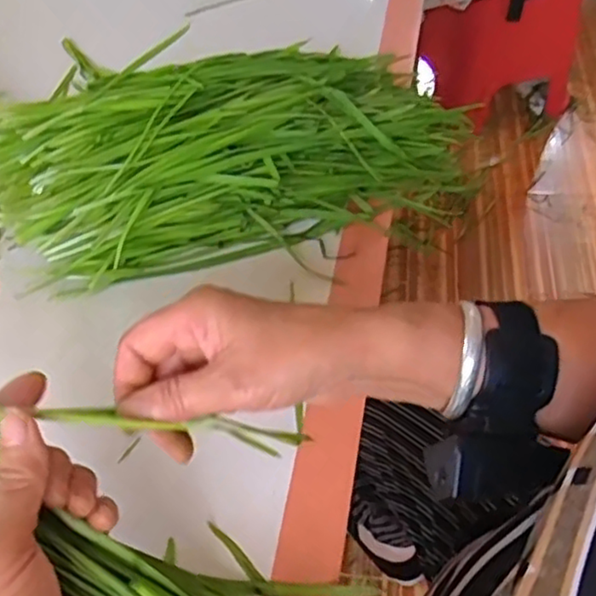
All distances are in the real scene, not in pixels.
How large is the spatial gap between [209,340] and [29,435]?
8.8cm

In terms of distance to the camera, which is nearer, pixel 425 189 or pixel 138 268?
pixel 138 268

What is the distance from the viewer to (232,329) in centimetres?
30.8

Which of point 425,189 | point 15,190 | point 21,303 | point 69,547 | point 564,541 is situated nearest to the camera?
point 564,541

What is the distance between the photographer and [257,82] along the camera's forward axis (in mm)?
486

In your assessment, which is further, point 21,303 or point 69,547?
point 21,303

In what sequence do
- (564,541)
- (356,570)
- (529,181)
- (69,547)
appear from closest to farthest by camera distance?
1. (564,541)
2. (69,547)
3. (356,570)
4. (529,181)

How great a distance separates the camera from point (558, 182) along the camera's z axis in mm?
1570

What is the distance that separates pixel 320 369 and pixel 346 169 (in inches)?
8.98

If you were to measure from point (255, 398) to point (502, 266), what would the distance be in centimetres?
130.6

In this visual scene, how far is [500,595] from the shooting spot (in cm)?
27.2

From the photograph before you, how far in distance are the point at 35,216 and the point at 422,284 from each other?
1.123 m

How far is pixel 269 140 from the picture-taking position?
0.470 m

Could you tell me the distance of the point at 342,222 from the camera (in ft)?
1.570

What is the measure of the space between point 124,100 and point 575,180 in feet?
4.545

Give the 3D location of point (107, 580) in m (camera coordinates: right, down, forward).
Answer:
(-0.082, 0.122, 0.289)

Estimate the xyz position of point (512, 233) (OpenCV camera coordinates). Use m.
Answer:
(0.495, -0.148, 1.511)

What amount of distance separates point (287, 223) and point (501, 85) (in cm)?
141.2

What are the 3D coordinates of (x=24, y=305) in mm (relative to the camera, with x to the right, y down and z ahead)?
(-183, 5, 446)

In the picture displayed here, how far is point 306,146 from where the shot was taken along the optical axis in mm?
482

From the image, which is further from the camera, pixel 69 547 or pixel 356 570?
pixel 356 570

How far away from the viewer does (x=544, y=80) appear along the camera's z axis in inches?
66.76

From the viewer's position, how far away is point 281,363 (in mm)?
302
